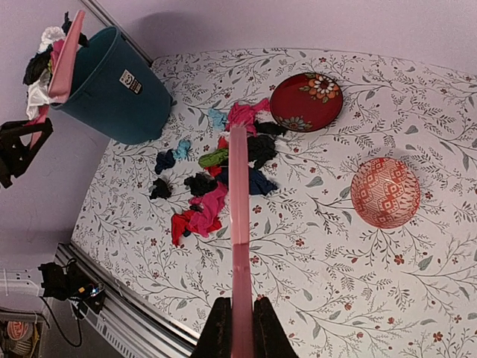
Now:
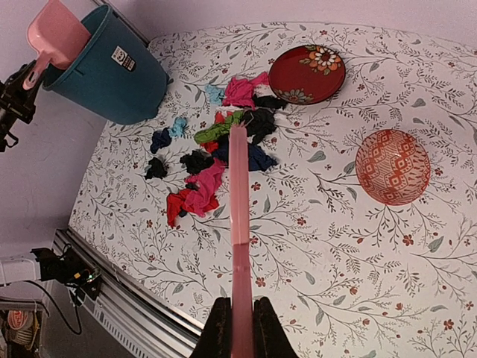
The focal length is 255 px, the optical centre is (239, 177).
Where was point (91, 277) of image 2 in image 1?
[94, 291]
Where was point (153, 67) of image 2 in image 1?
[158, 89]
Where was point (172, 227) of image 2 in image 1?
[176, 245]
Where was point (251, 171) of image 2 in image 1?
[252, 194]
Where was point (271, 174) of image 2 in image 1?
[272, 198]
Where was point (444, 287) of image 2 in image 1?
[433, 302]
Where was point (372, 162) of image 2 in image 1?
[366, 188]
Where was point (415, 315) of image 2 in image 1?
[406, 328]
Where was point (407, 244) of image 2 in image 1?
[398, 263]
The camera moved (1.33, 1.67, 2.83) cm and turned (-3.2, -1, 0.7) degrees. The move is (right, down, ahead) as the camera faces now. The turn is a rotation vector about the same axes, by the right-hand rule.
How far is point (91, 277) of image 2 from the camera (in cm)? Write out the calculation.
In image 1: (94, 291)
Lens distortion: too large to triangulate
Estimated depth ≈ 54.2 cm
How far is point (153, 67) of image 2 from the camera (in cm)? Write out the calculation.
In image 1: (158, 89)
Lens distortion: too large to triangulate
Estimated depth ≈ 56.2 cm
